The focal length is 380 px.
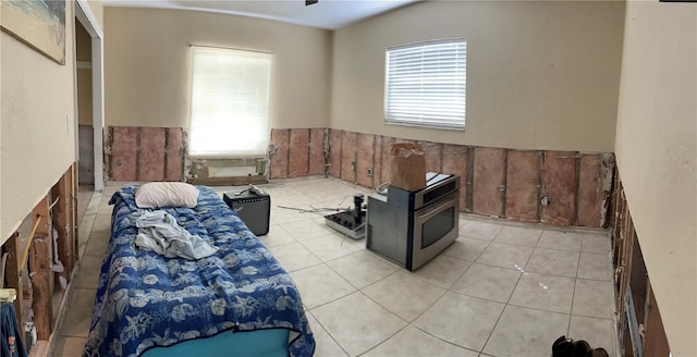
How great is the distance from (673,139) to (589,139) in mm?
3224

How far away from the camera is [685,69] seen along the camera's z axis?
1052 millimetres

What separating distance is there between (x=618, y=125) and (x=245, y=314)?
3.65m

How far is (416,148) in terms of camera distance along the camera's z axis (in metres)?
3.29

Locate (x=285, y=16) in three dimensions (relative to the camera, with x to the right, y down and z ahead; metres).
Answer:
(-0.96, -2.48, 5.90)

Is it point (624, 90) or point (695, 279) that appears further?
point (624, 90)

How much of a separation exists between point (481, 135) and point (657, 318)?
347cm

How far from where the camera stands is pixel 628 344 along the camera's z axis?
1881 mm

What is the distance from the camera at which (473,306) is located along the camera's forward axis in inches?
103

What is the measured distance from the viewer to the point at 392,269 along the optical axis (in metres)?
3.20

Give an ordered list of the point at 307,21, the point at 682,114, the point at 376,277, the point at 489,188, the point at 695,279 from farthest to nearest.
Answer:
the point at 307,21 → the point at 489,188 → the point at 376,277 → the point at 682,114 → the point at 695,279

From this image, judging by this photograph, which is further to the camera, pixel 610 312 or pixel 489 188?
pixel 489 188

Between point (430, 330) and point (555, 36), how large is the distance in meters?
3.31

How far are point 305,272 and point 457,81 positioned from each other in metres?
3.04

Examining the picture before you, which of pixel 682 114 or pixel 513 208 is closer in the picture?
pixel 682 114

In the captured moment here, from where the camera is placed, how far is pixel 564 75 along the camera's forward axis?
396 cm

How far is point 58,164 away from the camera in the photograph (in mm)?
2209

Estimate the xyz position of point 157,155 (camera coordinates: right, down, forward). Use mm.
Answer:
(-2842, -348, 5711)

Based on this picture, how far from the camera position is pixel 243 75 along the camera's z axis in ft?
19.6

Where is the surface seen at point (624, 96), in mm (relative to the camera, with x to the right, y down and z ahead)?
(2238, -666, 3113)

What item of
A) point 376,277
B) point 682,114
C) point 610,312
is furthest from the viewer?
point 376,277

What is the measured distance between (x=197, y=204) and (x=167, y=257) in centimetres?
120

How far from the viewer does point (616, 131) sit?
12.1 ft
